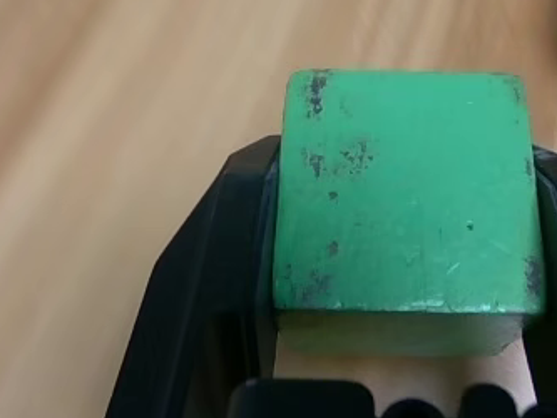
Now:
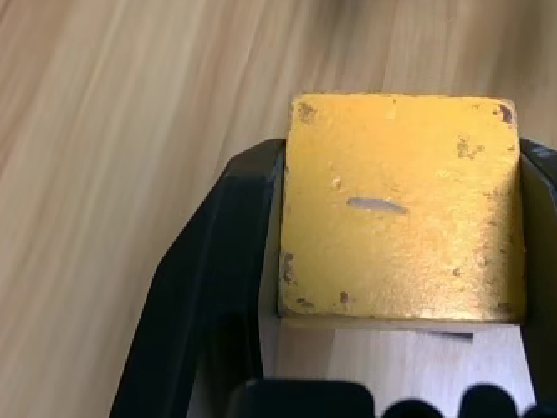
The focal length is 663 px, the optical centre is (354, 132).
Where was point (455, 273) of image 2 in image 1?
moved
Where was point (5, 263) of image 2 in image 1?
[146, 26]
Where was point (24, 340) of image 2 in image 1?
[162, 104]
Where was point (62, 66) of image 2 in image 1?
out of view
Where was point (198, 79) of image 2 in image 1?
out of view
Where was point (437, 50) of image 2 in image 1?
out of view
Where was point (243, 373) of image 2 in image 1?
on the gripper
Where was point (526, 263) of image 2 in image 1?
on the gripper
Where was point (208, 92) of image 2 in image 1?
out of view
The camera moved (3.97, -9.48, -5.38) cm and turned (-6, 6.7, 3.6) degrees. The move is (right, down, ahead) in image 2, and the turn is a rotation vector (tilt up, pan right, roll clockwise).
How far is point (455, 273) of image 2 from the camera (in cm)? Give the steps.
In image 1: it moved, so can't triangulate
Depth ≈ 10.0 cm
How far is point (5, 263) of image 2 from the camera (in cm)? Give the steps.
In image 1: (146, 26)
Lens distortion: small
With the camera's turn undone = (146, 26) rotated by (6, -6.7, -3.6) degrees = (42, -37)
Disparity in y = -37 - 263 = -300 px
Pixels from centre = -37 - 132 = -169 px
Depth = (focal length × move down - pixels from centre × move ahead) / disparity = (663 × (-9.48) - (-169) × (-5.38)) / (-300) = (-6285.24 - 909.22) / (-300) = -7194.46 / (-300) = 24.0 cm
